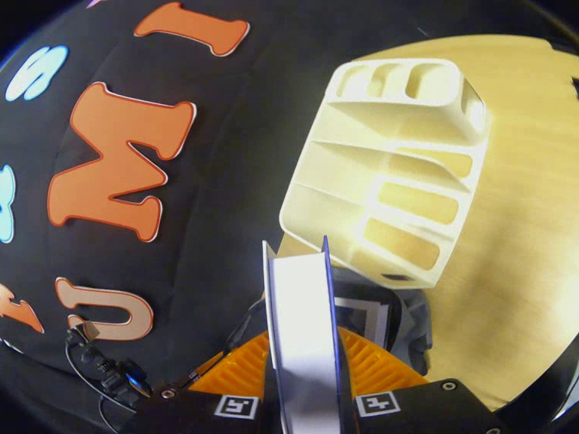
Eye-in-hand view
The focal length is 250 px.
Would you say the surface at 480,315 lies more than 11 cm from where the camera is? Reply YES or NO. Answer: YES
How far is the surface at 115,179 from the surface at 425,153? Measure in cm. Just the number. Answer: 65.8
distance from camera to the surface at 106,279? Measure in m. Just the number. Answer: 0.476
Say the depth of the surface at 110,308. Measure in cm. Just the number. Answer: 47.8
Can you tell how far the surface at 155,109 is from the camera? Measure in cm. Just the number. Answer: 45.2
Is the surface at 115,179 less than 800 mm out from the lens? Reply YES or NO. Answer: YES
